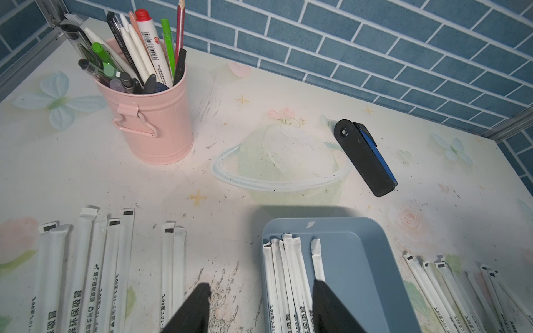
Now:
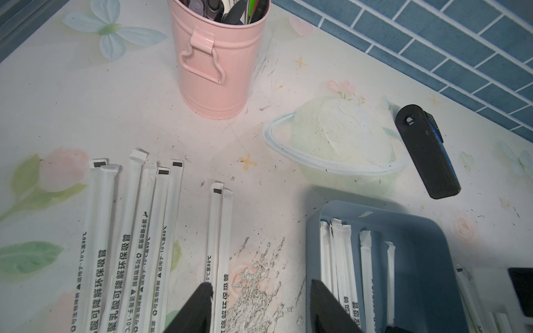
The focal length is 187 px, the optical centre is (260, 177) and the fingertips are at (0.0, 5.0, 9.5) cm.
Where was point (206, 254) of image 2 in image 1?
[161, 294]
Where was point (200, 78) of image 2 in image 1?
[137, 135]
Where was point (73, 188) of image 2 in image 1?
[23, 256]
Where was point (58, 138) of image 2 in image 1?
[8, 210]
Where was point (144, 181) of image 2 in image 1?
[95, 235]
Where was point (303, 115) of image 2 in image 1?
[248, 145]
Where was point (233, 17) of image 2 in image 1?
[149, 88]
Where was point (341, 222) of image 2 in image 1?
[291, 236]
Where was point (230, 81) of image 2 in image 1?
[166, 132]
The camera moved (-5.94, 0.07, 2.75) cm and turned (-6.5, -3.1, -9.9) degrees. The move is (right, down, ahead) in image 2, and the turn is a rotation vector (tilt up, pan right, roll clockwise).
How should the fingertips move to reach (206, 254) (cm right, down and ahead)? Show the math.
Match in image 1: (161, 294)
Lens distortion: small
Corrected for the turn = (161, 294) rotated by (6.5, 3.1, 9.9) degrees = (163, 248)
Disparity in x = 163 - 206 = -43 px
Pixels from centre = 163 - 260 = -97 px
Depth = (focal length * move right - pixels from centre * move ahead) / disparity = (187 * (-5.94) - (-97) * 2.75) / (-43) = (-1110.78 - (-266.75)) / (-43) = -844.03 / (-43) = 19.6 cm
Right of the camera ≈ -5.6 cm
Down from the camera ≈ 7.5 cm
From the fingertips = (right, down, depth) - fingertips = (-5.6, 7.5, 19.6) - (0.0, 5.0, 9.5) = (-5.6, 2.5, 10.1) cm
Would the fingertips close on that exact spot? no
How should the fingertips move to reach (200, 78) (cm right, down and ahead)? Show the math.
Match in image 1: (137, 135)
Lens distortion: small
Corrected for the turn = (137, 135) rotated by (6.5, 3.1, 9.9) degrees = (157, 94)
Disparity in x = 157 - 200 = -43 px
Pixels from centre = 157 - 260 = -103 px
Depth = (focal length * move right - pixels from centre * move ahead) / disparity = (187 * (-5.94) - (-103) * 2.75) / (-43) = (-1110.78 - (-283.25)) / (-43) = -827.53 / (-43) = 19.2 cm
Right of the camera ≈ -6.2 cm
Down from the camera ≈ -9.6 cm
From the fingertips = (right, down, depth) - fingertips = (-6.2, -9.6, 19.2) - (0.0, 5.0, 9.5) = (-6.2, -14.6, 9.7) cm
Would the fingertips close on that exact spot? no
